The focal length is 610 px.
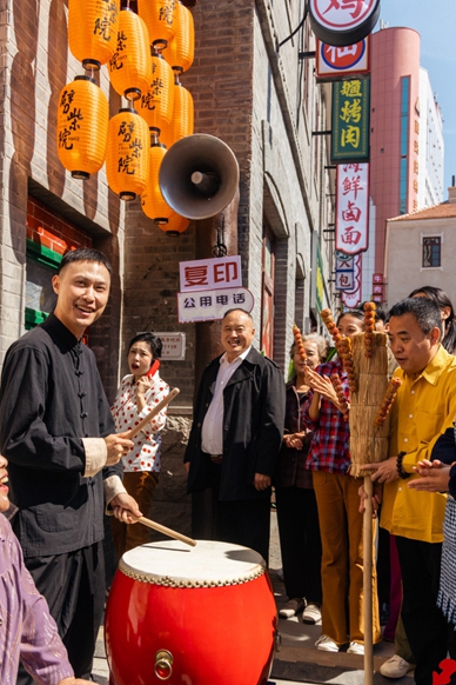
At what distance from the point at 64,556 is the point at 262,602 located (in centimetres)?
83

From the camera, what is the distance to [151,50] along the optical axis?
5.48 m

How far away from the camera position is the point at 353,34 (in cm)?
766

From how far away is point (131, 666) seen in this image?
212 cm

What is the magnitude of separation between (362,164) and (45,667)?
15.3m

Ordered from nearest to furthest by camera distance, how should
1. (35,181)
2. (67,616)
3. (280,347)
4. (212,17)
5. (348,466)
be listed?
(67,616) < (348,466) < (35,181) < (212,17) < (280,347)

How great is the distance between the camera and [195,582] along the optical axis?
2.10 meters

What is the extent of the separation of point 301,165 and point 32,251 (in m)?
8.26

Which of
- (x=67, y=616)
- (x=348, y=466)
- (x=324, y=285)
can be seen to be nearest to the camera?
(x=67, y=616)

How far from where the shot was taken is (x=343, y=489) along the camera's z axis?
3.75m

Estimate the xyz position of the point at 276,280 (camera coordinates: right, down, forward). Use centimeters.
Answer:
(85, -106, 1080)

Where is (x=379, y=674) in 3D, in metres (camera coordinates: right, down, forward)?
(0.86, 1.89, 3.39)

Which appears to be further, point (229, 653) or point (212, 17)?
point (212, 17)

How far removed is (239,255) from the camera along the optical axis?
5997mm

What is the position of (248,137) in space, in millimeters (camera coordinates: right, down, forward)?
(206, -2082, 6422)

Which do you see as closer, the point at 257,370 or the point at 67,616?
the point at 67,616

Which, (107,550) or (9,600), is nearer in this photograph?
(9,600)

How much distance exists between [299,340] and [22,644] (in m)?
1.89

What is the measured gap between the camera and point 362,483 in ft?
11.9

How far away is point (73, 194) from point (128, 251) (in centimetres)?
132

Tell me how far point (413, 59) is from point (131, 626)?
49911 millimetres

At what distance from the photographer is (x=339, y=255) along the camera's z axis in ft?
57.0

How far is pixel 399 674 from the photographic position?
3314 millimetres
